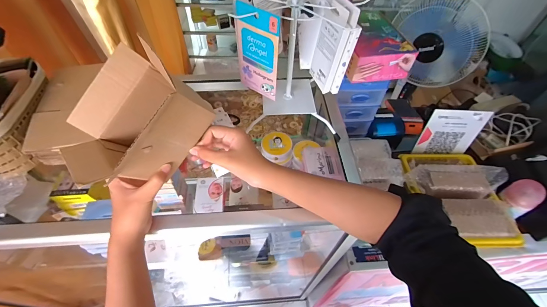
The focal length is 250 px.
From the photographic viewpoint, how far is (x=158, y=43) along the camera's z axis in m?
1.407

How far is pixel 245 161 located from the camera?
1.224 ft

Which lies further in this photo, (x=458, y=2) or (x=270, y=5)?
(x=458, y=2)

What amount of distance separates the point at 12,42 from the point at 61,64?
11.0 centimetres

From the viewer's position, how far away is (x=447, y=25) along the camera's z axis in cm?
115.9

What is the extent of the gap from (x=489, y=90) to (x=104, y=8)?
244.8cm

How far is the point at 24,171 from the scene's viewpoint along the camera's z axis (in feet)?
1.432

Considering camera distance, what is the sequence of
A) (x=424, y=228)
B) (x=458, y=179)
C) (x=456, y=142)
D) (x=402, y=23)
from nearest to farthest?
1. (x=424, y=228)
2. (x=458, y=179)
3. (x=456, y=142)
4. (x=402, y=23)

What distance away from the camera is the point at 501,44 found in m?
1.969

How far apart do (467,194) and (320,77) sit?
0.474 meters

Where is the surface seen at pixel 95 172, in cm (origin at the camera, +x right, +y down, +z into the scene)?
(-21.9, 2.3, 31.2)

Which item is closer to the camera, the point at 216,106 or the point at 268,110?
the point at 268,110

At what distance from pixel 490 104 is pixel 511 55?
5.588 ft

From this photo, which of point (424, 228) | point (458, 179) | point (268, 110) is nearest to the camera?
point (424, 228)

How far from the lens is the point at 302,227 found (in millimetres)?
410

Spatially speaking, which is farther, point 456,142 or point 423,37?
point 423,37

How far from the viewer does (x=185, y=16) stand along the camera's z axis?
6.319 ft

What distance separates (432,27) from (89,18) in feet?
5.008

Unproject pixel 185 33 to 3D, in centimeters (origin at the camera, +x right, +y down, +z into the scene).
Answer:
(-62.9, -85.5, 181.3)

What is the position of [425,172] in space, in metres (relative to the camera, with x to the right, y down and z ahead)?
(0.376, 0.047, 0.630)

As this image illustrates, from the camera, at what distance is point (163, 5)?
138.1 cm

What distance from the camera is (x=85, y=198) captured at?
0.579 metres

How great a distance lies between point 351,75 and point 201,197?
1.538 ft
